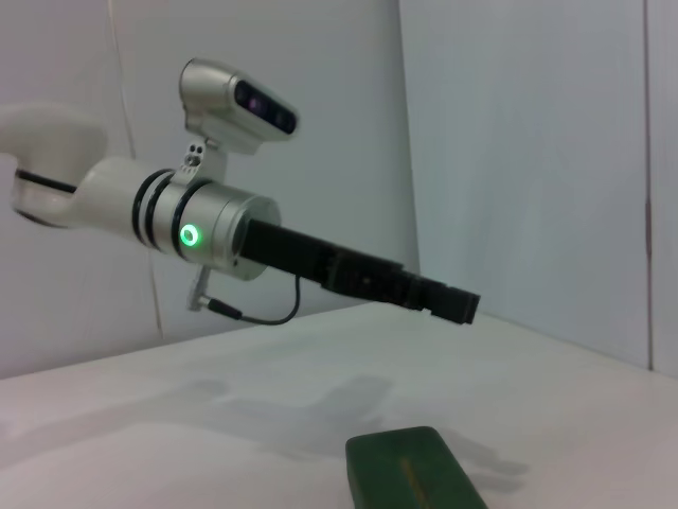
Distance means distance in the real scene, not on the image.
The segment joining the point at x=155, y=267 and the point at x=652, y=386 has a length of 52.9 centimeters.
Looking through the camera, the point at x=35, y=250 is about 68.4 centimeters away.
The depth of the point at x=155, y=267 exceeds that of the point at x=652, y=386 by 21.2 centimeters.
Depth-wise, of the point at x=532, y=291 and the point at x=654, y=74, the nearer is the point at x=654, y=74.
The point at x=105, y=326 lies at roughly 73.4 centimeters from the camera.
The point at x=275, y=315 has a depth from the camera of 84.2 centimeters.
The actual distance between the point at x=532, y=291 and the point at x=105, y=326 is close to 47.5 centimeters.
